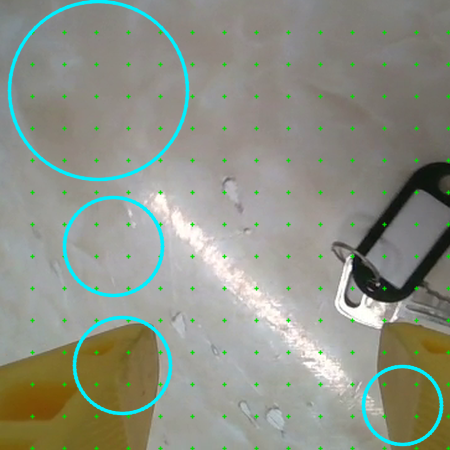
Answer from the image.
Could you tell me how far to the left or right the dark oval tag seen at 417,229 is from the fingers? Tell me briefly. Probably 47mm right.
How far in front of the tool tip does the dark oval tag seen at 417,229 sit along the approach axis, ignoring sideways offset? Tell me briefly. That'd be 58mm.
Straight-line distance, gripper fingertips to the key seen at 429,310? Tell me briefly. About 80mm from the key seen at 429,310.
